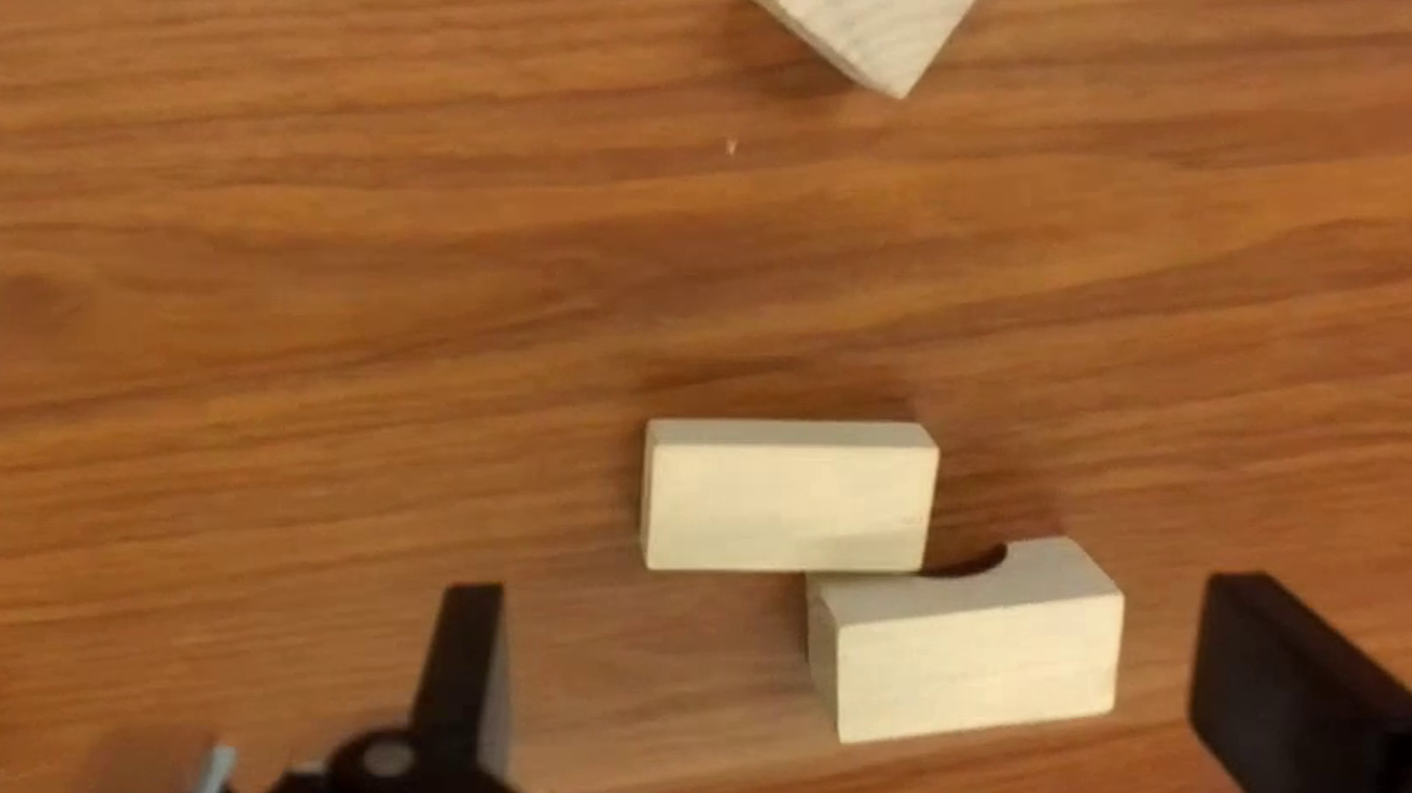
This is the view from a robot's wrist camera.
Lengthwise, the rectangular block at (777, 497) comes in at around 6.2 centimeters.
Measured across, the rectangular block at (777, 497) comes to 3.2 centimeters.
